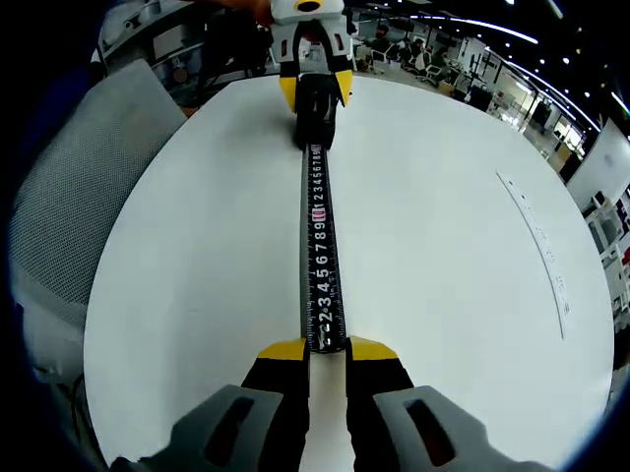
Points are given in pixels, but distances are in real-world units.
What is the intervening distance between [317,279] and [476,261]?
0.155 metres

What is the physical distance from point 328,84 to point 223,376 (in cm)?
27.9

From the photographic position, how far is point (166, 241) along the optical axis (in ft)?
0.517

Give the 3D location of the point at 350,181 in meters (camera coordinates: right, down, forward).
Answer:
(0.028, -0.061, 0.205)

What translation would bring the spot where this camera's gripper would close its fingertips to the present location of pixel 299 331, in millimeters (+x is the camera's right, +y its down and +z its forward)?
(-20, -2, 3)

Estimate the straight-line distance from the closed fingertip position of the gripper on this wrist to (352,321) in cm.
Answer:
1.9

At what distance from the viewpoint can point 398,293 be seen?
0.146 m

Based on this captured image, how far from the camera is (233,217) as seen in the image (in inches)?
6.88

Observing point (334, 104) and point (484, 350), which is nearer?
point (484, 350)

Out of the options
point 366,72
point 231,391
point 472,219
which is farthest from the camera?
point 366,72

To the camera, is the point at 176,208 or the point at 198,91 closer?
the point at 176,208

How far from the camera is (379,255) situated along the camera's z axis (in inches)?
6.38

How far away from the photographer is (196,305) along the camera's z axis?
131mm

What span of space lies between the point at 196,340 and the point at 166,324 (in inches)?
1.25

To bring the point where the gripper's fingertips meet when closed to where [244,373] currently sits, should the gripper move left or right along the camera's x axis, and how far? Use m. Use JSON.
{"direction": "left", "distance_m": 0.056}

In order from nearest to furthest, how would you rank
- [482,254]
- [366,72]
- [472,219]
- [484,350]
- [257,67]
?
[484,350]
[482,254]
[472,219]
[257,67]
[366,72]

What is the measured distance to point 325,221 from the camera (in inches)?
6.38

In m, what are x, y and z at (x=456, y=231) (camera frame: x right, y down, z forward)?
(0.133, -0.010, 0.180)

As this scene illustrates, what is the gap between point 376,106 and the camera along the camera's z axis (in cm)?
33.1

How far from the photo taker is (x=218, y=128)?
0.270 metres

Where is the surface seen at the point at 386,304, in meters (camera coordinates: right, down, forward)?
(0.045, 0.045, 0.141)

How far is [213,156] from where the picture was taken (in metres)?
0.225

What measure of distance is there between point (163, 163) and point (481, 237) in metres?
0.419

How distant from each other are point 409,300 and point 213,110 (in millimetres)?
455

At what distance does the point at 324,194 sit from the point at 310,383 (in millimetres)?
147

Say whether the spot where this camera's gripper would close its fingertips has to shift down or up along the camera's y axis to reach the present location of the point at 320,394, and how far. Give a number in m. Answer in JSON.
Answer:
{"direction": "down", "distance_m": 0.035}

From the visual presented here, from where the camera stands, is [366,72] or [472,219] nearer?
[472,219]
